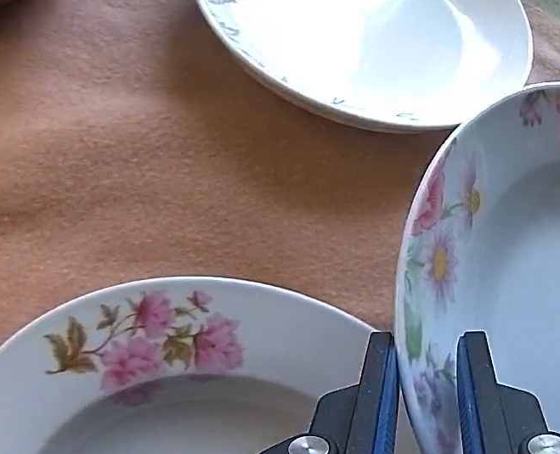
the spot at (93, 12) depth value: 221 mm
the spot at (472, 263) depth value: 142 mm
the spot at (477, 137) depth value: 139 mm
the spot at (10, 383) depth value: 143 mm
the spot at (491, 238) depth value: 148 mm
